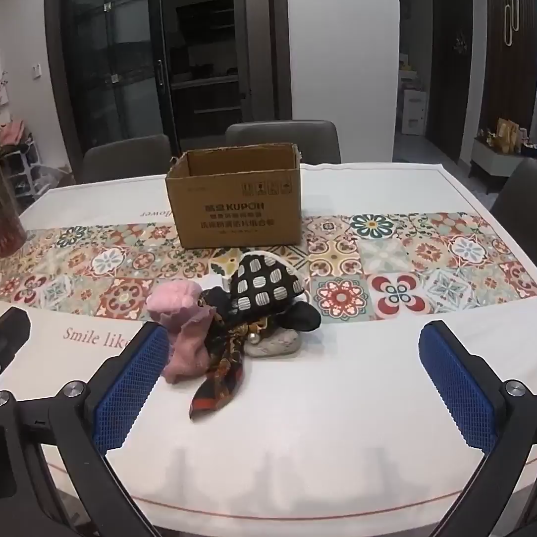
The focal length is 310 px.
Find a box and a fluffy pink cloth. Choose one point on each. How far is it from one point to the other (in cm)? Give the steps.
Box: pixel (238, 195), depth ≈ 50.3 cm
Fluffy pink cloth: pixel (172, 303), depth ≈ 37.3 cm
Offset across the image ≈ 16.9 cm
Depth offset = 50.3 − 37.3 = 13.0 cm
Total distance = √(offset across the image² + depth offset²) = √(16.9² + 13.0²) = 21.3 cm
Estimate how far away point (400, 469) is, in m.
0.239
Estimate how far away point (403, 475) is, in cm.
23.2
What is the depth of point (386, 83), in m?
1.483
